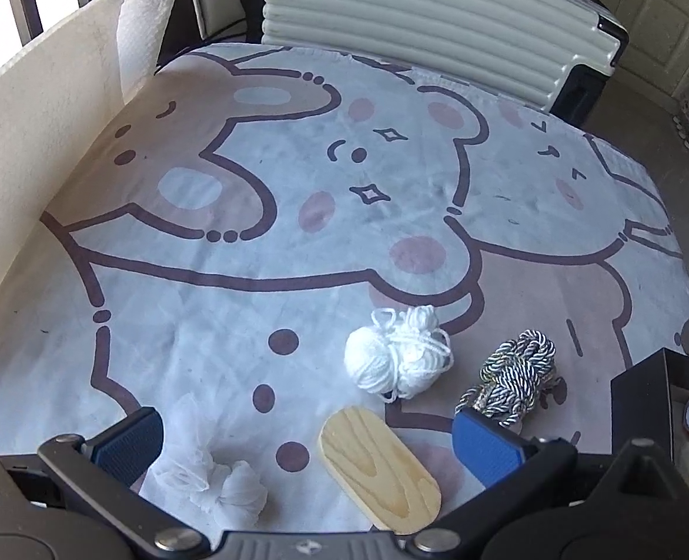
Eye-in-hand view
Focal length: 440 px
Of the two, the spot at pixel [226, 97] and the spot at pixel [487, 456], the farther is the spot at pixel [226, 97].
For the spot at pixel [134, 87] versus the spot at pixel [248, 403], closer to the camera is the spot at pixel [248, 403].
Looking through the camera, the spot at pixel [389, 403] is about 29.2cm away.
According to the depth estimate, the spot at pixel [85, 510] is 6.3cm from the camera.
